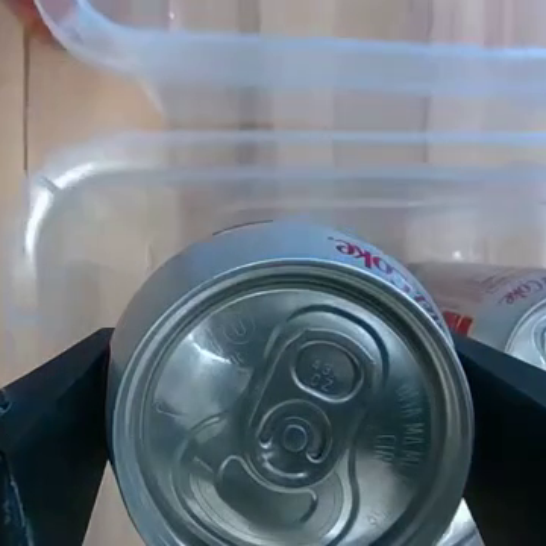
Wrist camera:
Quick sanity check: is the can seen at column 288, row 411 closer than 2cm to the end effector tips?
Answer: Nope
